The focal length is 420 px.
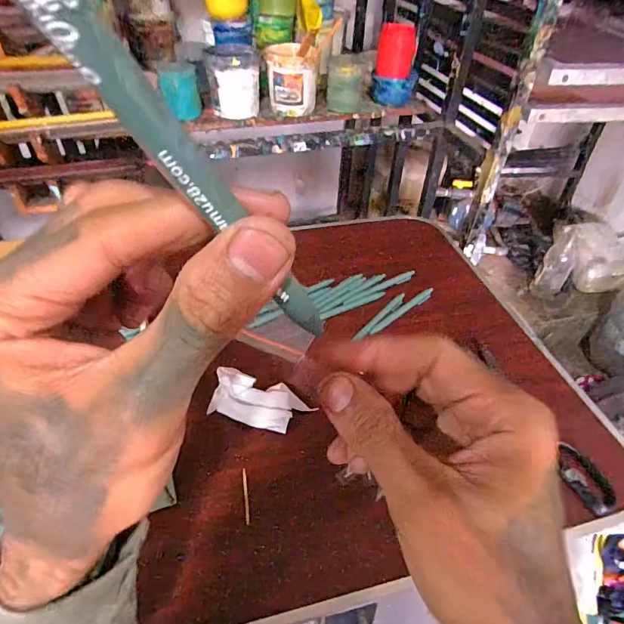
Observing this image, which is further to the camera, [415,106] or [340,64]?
[415,106]

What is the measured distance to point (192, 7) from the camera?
1146mm

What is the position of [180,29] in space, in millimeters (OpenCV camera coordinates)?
(-364, -780, 1163)

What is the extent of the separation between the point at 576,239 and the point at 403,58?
2.665ft

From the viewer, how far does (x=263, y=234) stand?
0.109m

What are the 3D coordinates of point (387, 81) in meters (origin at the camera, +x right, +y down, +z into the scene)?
(0.170, -0.520, 0.953)

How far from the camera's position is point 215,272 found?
11.1cm

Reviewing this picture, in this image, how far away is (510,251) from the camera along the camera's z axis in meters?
1.559

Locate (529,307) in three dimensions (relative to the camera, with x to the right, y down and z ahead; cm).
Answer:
(74.0, -1.4, 143.1)

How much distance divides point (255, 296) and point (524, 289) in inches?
60.16

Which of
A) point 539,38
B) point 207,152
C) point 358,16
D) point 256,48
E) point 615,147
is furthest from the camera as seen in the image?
point 615,147

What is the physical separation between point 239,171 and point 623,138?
4.293 feet

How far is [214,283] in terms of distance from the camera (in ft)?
0.364

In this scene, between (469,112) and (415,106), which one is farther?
(415,106)

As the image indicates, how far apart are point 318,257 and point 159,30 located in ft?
2.756

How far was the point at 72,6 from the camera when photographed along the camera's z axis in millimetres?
790

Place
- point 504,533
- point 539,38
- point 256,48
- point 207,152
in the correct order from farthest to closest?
point 256,48
point 207,152
point 539,38
point 504,533

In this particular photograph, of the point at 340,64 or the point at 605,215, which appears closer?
the point at 340,64

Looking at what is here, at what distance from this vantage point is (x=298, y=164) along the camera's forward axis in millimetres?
1806

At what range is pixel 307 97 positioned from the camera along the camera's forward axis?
93.0cm

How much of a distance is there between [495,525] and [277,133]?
2.897 ft

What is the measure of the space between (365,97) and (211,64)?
1.112ft

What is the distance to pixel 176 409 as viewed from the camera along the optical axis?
4.55 inches
